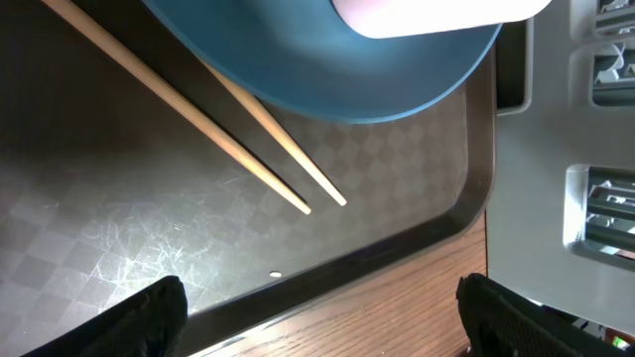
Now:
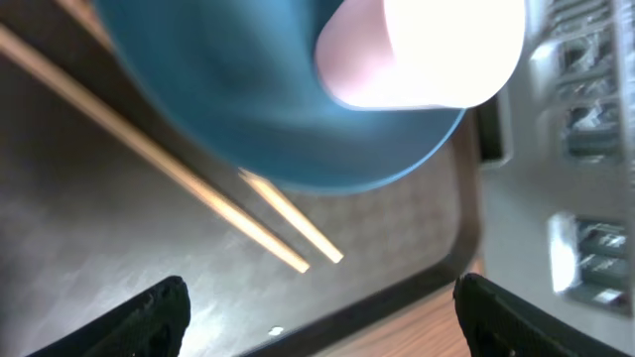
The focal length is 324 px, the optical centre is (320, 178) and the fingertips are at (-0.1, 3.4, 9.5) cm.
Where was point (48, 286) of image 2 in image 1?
[30, 215]
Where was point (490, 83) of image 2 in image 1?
out of view
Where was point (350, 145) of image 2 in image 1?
[363, 77]
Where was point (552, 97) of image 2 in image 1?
[588, 33]
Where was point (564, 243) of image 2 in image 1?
[577, 197]
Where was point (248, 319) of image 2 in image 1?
[247, 262]
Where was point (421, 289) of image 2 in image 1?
[425, 238]
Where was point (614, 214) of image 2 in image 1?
out of view
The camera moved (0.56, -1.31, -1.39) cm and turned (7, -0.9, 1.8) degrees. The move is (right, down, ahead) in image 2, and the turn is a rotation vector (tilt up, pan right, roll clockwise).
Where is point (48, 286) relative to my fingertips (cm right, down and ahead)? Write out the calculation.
In image 1: (30, 215)
Lens distortion: small
With the camera's turn undone = (30, 215) rotated by (-7, 0.9, -1.8) degrees = (34, 264)
Parallax in y = 264 − 286 = -22 px
Pixels from centre = 264 − 178 = 86 px
Depth = (focal length × move down − pixels from centre × move ahead) / parallax = (324 × (-1.31) − 86 × (-1.39)) / (-22) = (-424.44 − (-119.54)) / (-22) = -304.9 / (-22) = 13.9 cm
Right of the camera ≈ -11.9 cm
Down from the camera ≈ 4.7 cm
From the fingertips = (right, down, depth) − fingertips = (-11.9, 4.7, 13.9) − (-0.1, 3.4, 9.5) = (-11.8, 1.3, 4.4) cm
Between the fingers? no
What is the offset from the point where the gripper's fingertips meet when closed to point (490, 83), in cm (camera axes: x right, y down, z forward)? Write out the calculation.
In image 1: out of view, so can't triangulate
Depth ≈ 13.7 cm
Right of the camera = (x − centre x) × depth / focal length = (490 − 320) × 13.7 / 324 = 7.2 cm
Down from the camera = (y − centre y) × depth / focal length = (83 − 178) × 13.7 / 324 = -4.0 cm
From the fingertips = (right, down, depth) − fingertips = (7.2, -4.0, 13.7) − (-0.1, 3.4, 9.5) = (7.3, -7.4, 4.2) cm
Between the fingers? no
